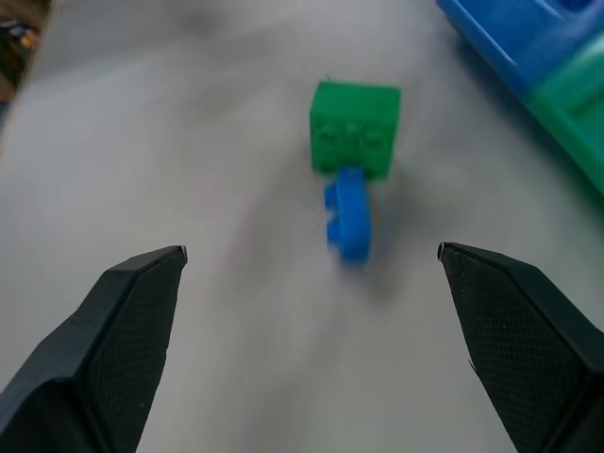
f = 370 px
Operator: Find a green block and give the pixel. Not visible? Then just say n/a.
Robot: x=356, y=127
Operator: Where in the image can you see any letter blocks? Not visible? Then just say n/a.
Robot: n/a
